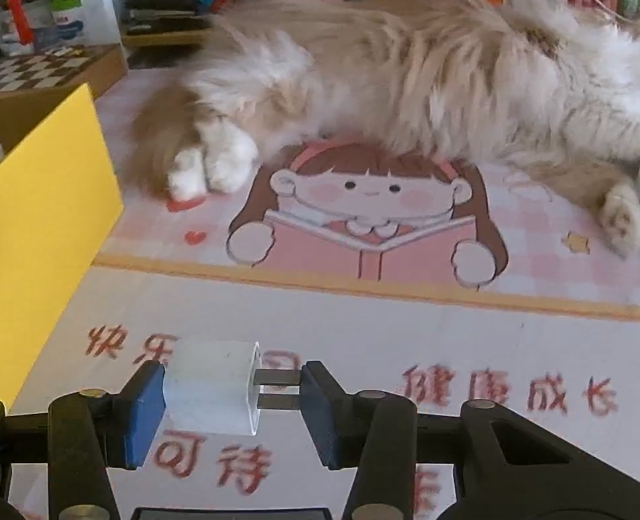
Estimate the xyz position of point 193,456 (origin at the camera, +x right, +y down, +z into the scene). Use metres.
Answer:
(-0.061, 0.100, 0.235)

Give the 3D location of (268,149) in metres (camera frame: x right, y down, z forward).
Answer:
(-0.043, -0.095, 0.425)

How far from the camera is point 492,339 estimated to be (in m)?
0.29

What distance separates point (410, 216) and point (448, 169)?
7.7 cm

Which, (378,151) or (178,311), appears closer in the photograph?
(178,311)

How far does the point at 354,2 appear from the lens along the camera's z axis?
17.75 inches

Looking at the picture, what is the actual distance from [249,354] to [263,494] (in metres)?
0.12

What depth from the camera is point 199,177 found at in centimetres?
38.4

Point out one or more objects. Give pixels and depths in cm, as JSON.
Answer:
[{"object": "white plastic charger plug", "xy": [211, 395], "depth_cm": 13.2}]

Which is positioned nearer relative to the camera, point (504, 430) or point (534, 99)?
point (504, 430)

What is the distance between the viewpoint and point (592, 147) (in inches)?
14.84

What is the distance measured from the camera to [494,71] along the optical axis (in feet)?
1.26

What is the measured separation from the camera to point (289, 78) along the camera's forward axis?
41.3cm

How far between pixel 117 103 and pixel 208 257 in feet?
1.03

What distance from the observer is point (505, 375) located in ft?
0.88

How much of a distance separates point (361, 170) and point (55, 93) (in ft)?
0.83

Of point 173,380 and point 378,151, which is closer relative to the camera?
point 173,380

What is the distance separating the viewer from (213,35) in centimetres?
44.0
